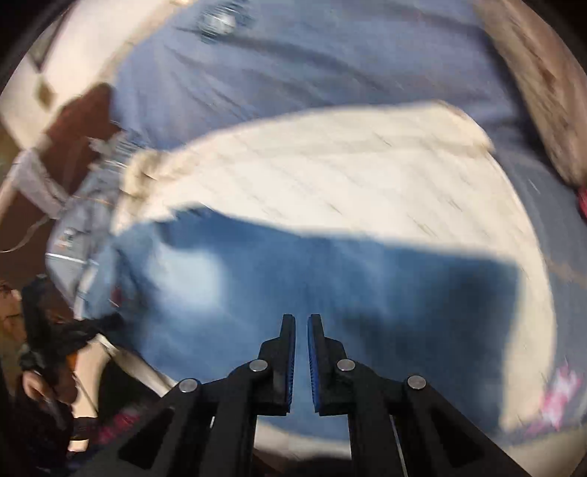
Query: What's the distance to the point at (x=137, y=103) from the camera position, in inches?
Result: 19.5 inches.
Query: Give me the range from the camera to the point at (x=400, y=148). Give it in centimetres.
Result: Estimated at 26.2 centimetres.
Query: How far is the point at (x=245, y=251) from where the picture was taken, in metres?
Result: I'd estimate 0.259 metres.
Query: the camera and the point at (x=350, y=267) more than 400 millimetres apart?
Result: No.
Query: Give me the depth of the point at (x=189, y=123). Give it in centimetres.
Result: The camera is 50.3 centimetres from the point at (x=189, y=123).
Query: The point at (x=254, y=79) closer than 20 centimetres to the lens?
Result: No.
